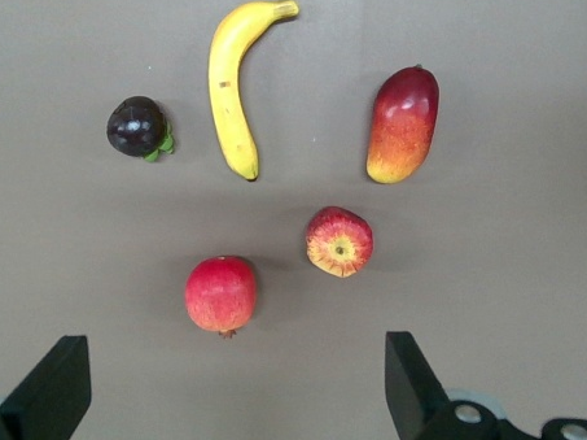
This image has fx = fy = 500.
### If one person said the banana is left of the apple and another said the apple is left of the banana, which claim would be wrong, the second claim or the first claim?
the second claim

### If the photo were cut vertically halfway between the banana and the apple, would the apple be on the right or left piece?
right

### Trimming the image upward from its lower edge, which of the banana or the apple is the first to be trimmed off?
the apple

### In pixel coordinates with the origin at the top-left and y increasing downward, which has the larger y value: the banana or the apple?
the apple

